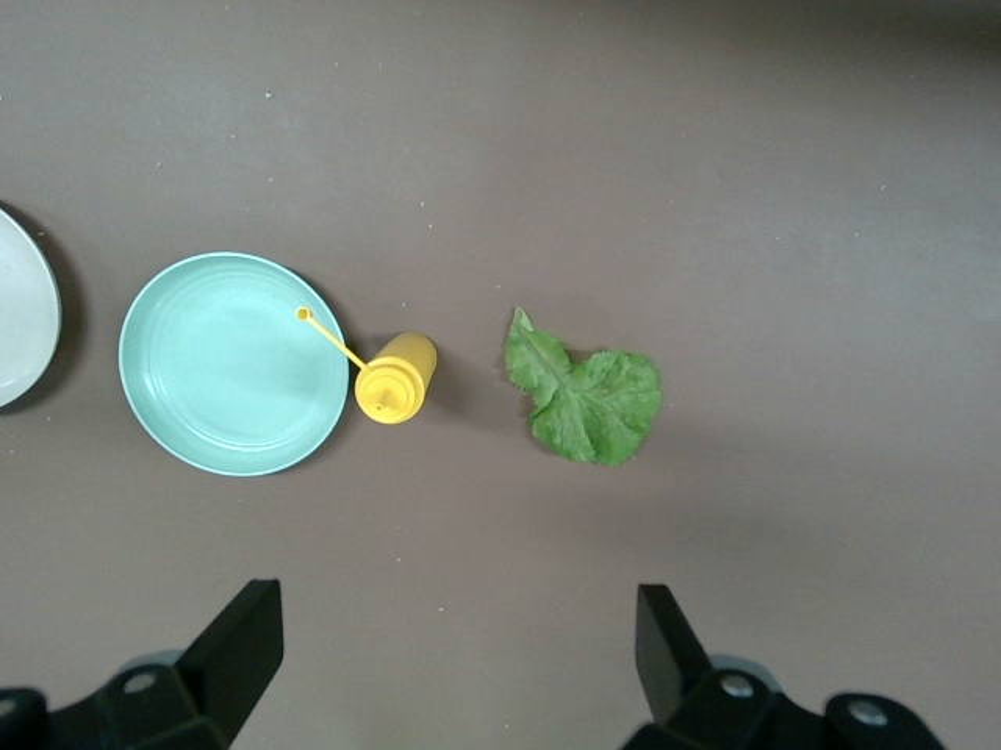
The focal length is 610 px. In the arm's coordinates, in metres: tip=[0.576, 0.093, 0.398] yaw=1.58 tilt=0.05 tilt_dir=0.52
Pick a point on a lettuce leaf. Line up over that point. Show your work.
Lettuce leaf: at (582, 399)
Spot straight below the gripper: (478, 373)
Offset right in the image: about 0.096 m
Offset up in the image: about -0.023 m
Image right, in the arm's axes = (cos(yaw), sin(yaw)) = (cos(1.58), sin(1.58)) = (-0.009, 1.000)
Image up, in the arm's axes = (-sin(yaw), cos(yaw)) = (-1.000, -0.009)
Move = offset right * image right + offset up * image up = 0.096 * (-0.009, 1.000) + (-0.023) * (-1.000, -0.009) = (0.022, 0.096) m
Goal = tip + move = (0.576, 0.093) + (0.022, 0.096) = (0.598, 0.189) m
Distance to move = sqrt(0.022^2 + 0.096^2) = 0.098 m
Lined up before moving (within 0.02 m)? 0.098 >= 0.02, so no
